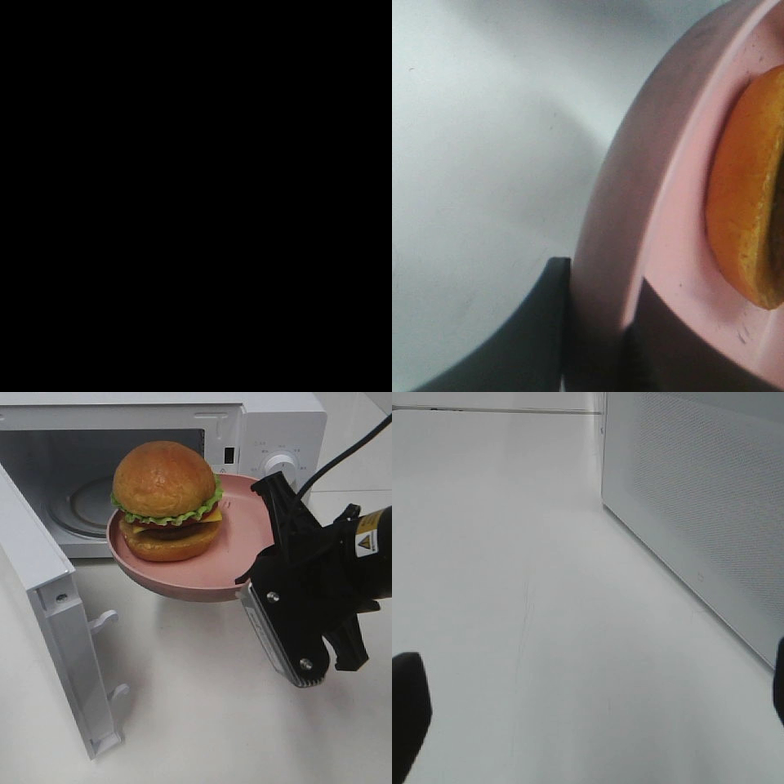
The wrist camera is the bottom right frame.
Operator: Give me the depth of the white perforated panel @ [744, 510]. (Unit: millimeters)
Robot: 346 mm
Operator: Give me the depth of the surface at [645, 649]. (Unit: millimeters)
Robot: 415 mm
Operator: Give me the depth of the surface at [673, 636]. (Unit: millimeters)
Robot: 423 mm
